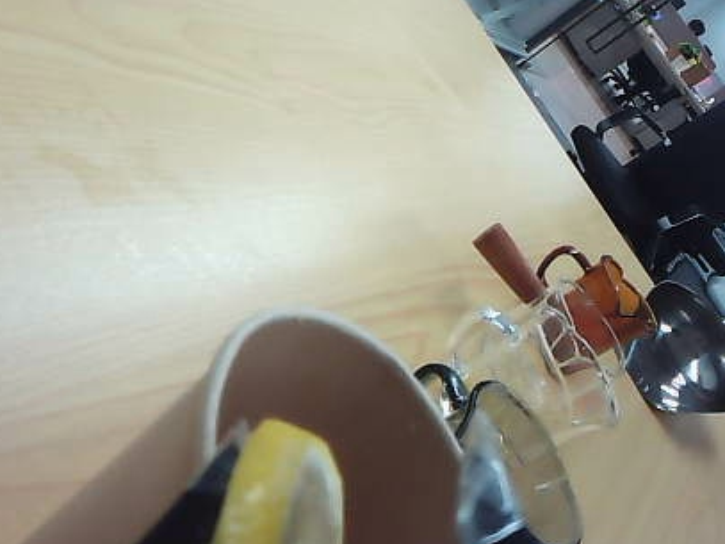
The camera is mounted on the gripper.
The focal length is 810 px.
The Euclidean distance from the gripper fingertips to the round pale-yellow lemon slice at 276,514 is 13 mm.
